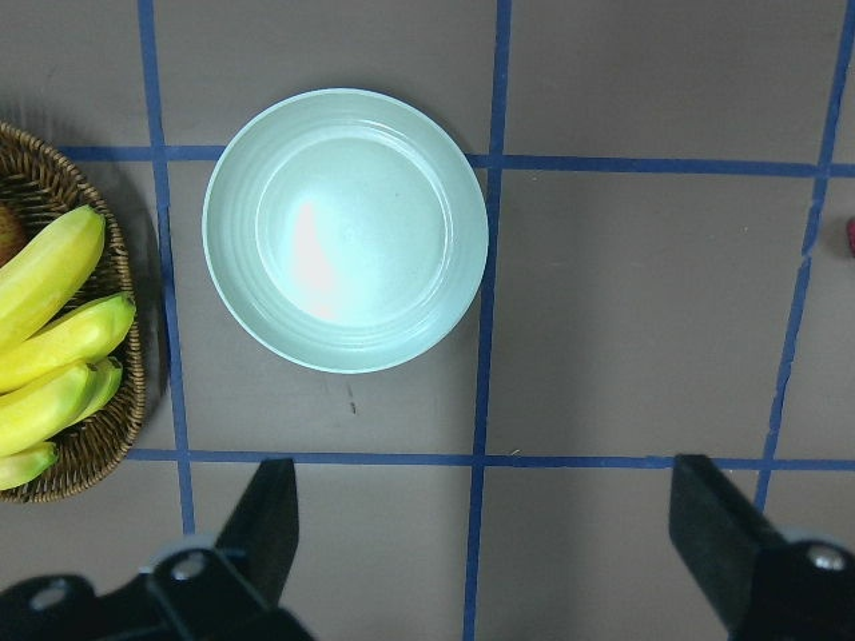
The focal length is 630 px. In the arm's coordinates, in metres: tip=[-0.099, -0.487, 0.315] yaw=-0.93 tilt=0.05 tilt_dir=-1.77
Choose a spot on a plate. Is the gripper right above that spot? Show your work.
Plate: pixel (345, 214)
Spot straight below the gripper: (448, 270)
Error right in the image: about -0.073 m
Error up in the image: about 0.041 m
Image right, in the arm's axes = (cos(yaw), sin(yaw)) = (cos(-0.93), sin(-0.93)) = (0.598, -0.802)
Image up, in the arm's axes = (-sin(yaw), cos(yaw)) = (0.802, 0.598)
Move = error right * image right + error up * image up = -0.073 * (0.598, -0.802) + 0.041 * (0.802, 0.598) = (-0.011, 0.083) m
Goal = tip + move = (-0.099, -0.487) + (-0.011, 0.083) = (-0.110, -0.404) m
Distance to move = sqrt((-0.011)^2 + 0.083^2) = 0.084 m
Lined up (within 0.02 m)? 0.084 >= 0.02, so no
